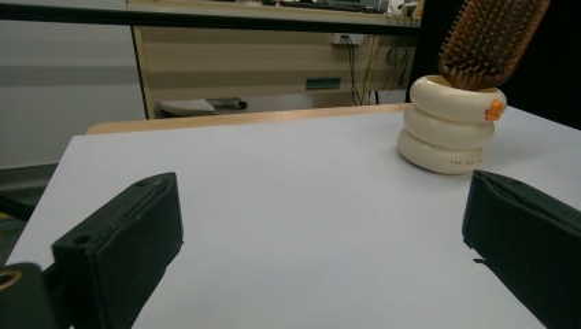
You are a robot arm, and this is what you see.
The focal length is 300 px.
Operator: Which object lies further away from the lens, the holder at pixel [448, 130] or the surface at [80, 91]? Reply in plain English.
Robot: My answer is the surface at [80, 91].
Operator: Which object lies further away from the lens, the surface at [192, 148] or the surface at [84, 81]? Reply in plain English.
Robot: My answer is the surface at [84, 81].
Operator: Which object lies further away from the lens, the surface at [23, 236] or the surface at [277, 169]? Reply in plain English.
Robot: My answer is the surface at [277, 169].
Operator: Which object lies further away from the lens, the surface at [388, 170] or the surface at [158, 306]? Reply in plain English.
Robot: My answer is the surface at [388, 170].
